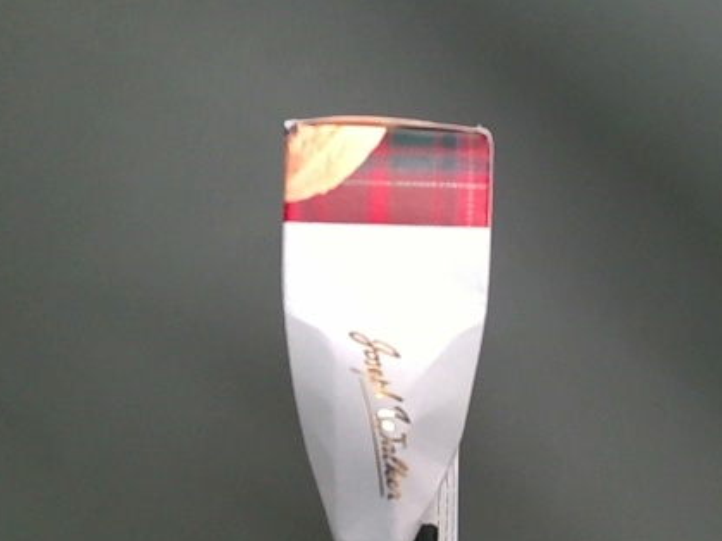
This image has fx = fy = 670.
Let me know the depth of the red cookie box located at (386,345). Answer in a sentence.
I'd estimate 119 mm.

What's the distance between the red cookie box located at (386,345) and the point at (433,185)? Tell me briefly.
About 30 mm, straight-line.

depth check: the point at (433,185) vs the point at (209,529), which is farther
Tell me briefly.
The point at (209,529).

I want to know how far the point at (671,440) is from the camera. Answer in a sentence.
The point at (671,440) sits about 402 mm away.

Tell which is farther away: the point at (512,373) or the point at (469,205). Answer in a sentence.
The point at (512,373) is further.

depth of the point at (645,397)
Tell me briefly.
Around 401 mm.

Along the viewing direction, how far away is the point at (719,314)? Tell me briefly.
Roughly 399 mm from the viewpoint.

